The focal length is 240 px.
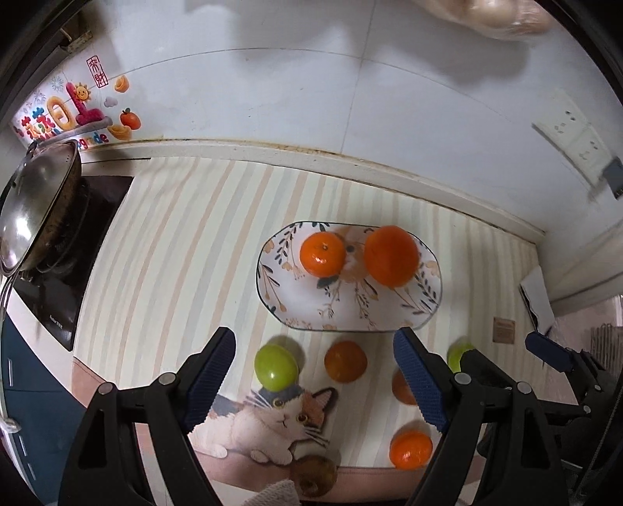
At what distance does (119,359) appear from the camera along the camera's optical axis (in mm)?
276

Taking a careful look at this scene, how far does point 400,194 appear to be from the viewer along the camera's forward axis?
419 millimetres

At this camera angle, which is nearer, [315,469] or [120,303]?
[315,469]

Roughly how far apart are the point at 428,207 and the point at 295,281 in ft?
0.95

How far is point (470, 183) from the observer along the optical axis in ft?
1.16

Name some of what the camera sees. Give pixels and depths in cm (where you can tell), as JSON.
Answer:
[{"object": "floral plate", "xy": [389, 311], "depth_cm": 33.2}, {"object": "green apple", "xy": [275, 368], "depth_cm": 26.1}, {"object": "socket", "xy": [572, 132]}, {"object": "large orange", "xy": [391, 256], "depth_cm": 29.1}, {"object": "lid", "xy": [35, 210]}]

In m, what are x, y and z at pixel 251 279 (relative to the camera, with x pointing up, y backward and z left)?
(-0.023, -0.344, 0.091)

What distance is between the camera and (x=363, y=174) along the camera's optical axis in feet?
1.31

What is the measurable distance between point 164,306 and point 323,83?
40.0 cm

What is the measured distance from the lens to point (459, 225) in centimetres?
40.8

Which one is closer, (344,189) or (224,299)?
(224,299)

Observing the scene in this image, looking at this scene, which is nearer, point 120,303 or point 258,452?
point 258,452

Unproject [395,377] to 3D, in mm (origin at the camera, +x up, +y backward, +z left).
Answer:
(-165, -308, -120)

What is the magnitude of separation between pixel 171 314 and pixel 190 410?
30.8 centimetres

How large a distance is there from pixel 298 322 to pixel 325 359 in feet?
0.20

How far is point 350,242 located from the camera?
1.189 feet

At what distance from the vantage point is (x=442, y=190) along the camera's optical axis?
1.263 feet

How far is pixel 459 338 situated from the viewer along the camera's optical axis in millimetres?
332
